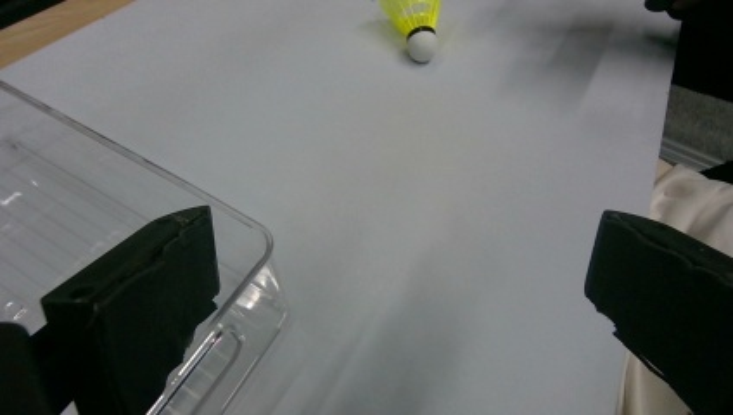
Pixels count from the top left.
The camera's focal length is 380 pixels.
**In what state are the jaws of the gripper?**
Open, with a gap between them.

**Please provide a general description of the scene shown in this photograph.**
The photograph shows a pale, smooth work surface with a clear plastic container at the left and a bright yellow shuttlecock with a white tip near the top. Two dark gripper jaws extend into view from the left and right sides. Cream-coloured fabric is partly visible at the right edge.

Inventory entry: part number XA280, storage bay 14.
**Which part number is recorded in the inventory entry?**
The recorded part number is XA280.

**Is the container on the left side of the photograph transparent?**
Yes, the container is transparent.

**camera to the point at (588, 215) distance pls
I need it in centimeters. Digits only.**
26.2

